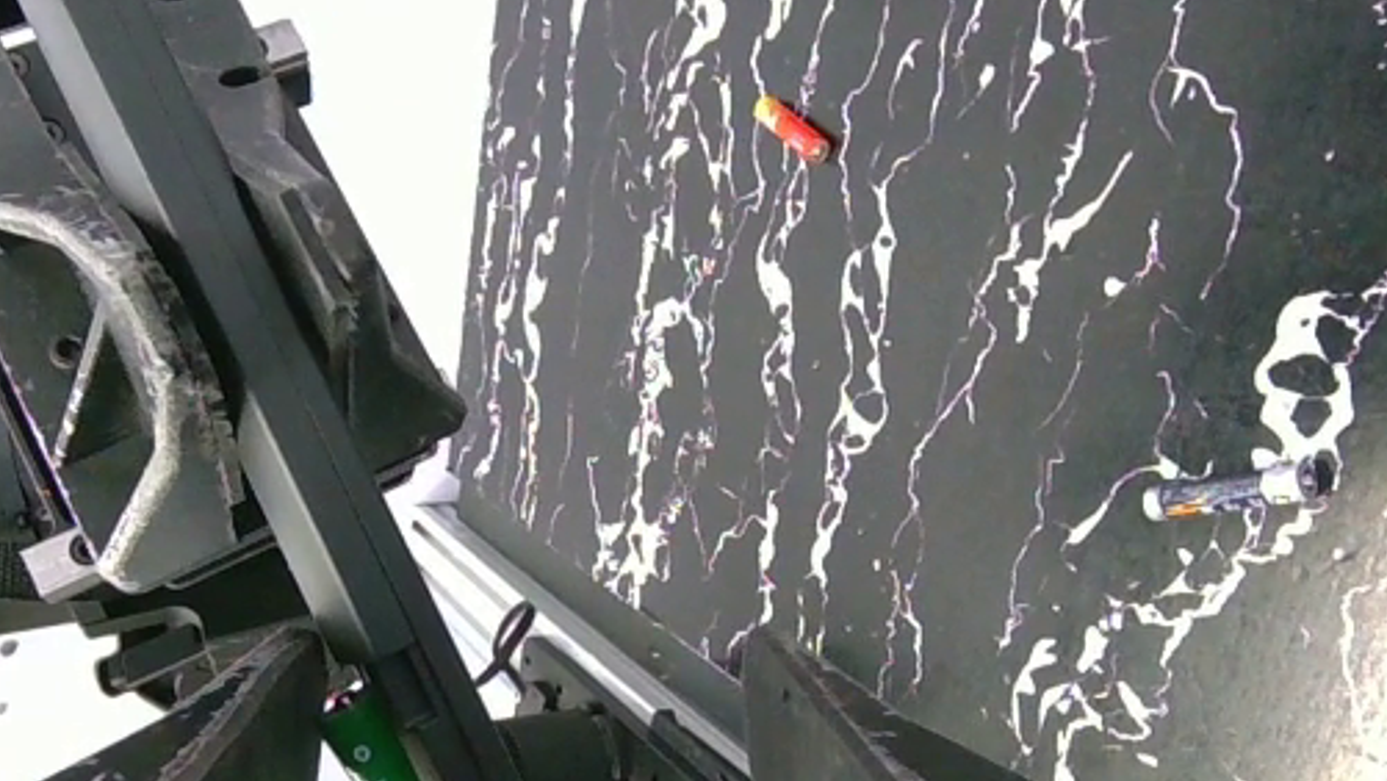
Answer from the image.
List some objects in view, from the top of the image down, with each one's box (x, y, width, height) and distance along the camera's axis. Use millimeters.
orange battery: [753, 94, 80, 69]; 440 mm
black and white battery: [1143, 454, 194, 67]; 282 mm

